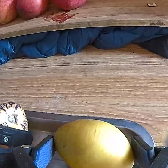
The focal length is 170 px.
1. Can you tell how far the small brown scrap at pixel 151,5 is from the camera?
26.7 cm, roughly.
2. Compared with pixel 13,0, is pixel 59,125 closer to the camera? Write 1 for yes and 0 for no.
1
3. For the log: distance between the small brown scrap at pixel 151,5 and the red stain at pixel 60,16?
I'd say 16.3 cm.
